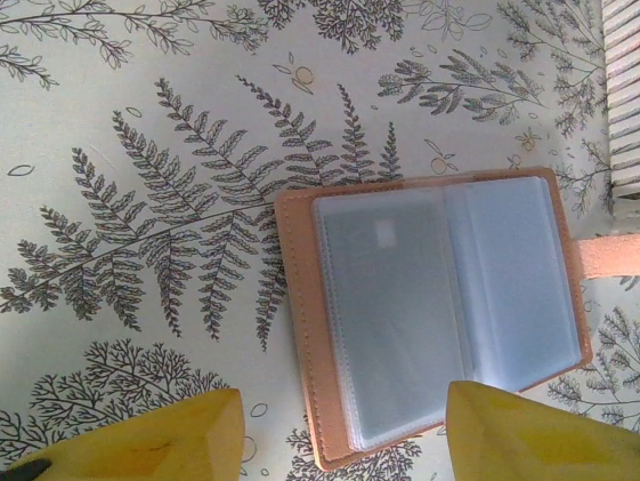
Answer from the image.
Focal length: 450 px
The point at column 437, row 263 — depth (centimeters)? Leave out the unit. 18.7
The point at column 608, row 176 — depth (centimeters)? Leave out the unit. 25.6
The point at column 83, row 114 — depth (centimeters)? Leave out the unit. 14.7
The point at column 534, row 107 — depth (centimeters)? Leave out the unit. 23.8
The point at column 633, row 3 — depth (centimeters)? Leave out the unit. 24.8
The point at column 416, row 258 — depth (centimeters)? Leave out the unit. 18.3
